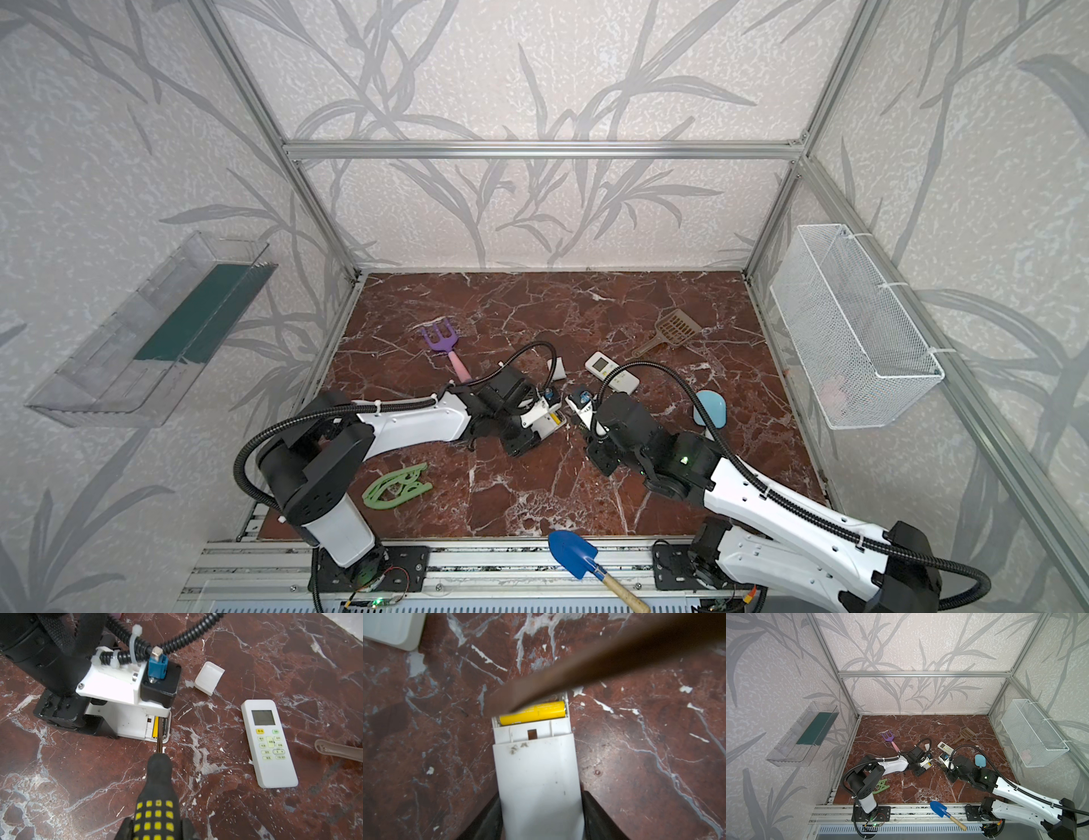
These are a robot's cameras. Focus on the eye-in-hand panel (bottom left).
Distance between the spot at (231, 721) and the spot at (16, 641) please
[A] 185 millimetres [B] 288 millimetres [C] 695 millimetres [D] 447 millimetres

[B]

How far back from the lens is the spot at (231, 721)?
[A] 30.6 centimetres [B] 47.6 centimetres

[A]

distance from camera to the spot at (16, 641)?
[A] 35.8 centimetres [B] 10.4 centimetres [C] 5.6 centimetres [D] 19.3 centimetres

[B]

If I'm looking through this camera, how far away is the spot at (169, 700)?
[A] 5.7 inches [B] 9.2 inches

[A]

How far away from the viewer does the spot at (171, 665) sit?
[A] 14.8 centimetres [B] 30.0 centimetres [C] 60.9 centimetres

[A]

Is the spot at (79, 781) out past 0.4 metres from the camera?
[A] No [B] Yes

[A]

